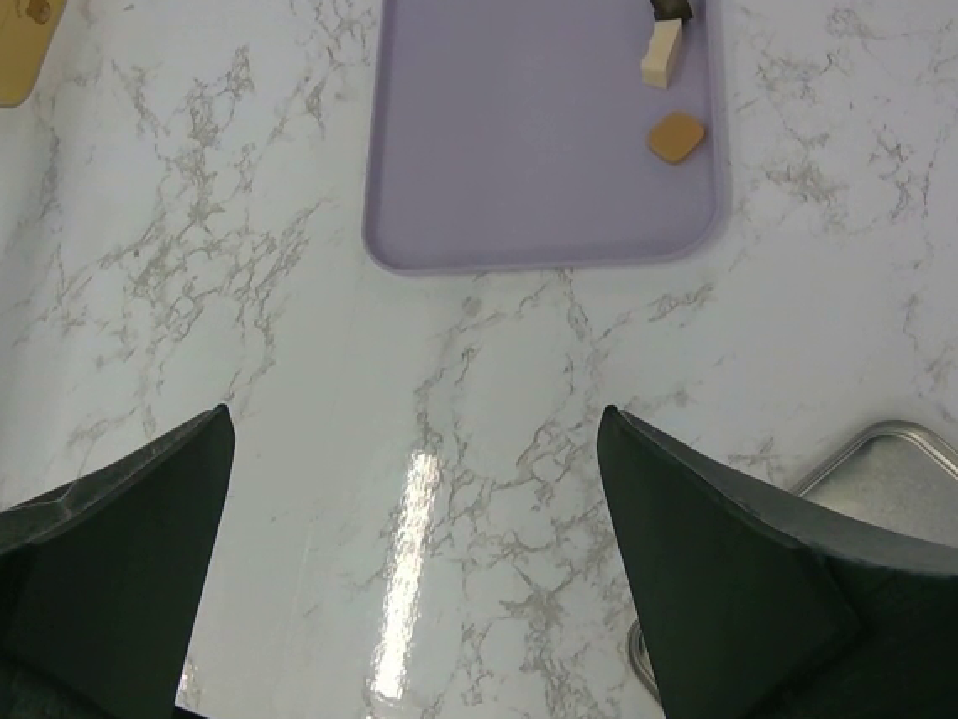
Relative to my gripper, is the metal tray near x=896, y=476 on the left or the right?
Right, that's it.

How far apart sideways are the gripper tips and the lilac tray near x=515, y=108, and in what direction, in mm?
Roughly 67 millimetres right.

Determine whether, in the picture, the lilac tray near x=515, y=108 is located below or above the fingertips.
The lilac tray near x=515, y=108 appears above the fingertips in the picture.

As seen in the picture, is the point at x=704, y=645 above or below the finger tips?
The point at x=704, y=645 appears below the finger tips in the picture.

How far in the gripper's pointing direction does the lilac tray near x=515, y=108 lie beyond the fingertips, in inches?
Approximately 12.5 inches.

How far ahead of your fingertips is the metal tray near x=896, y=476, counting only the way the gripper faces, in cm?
The metal tray near x=896, y=476 is 7.0 centimetres ahead.

